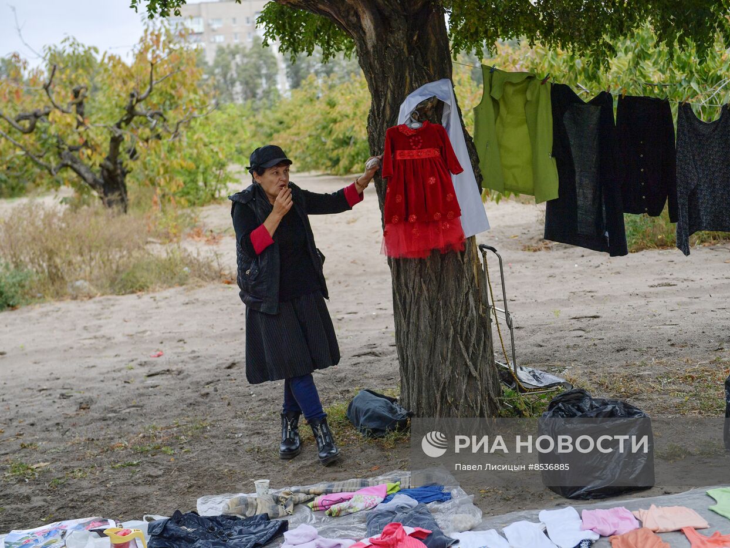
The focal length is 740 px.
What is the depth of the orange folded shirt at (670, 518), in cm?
334.6
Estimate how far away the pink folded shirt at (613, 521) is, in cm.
338.1
